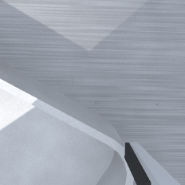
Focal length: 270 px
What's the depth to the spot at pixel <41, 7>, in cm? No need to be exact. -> ~14 cm
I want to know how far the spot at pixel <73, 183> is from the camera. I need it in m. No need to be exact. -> ~0.17 m
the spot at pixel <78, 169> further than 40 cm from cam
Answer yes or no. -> no
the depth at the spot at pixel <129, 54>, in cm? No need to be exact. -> ~15 cm
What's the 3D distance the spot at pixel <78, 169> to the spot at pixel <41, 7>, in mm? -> ~98 mm
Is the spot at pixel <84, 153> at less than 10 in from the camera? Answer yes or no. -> yes
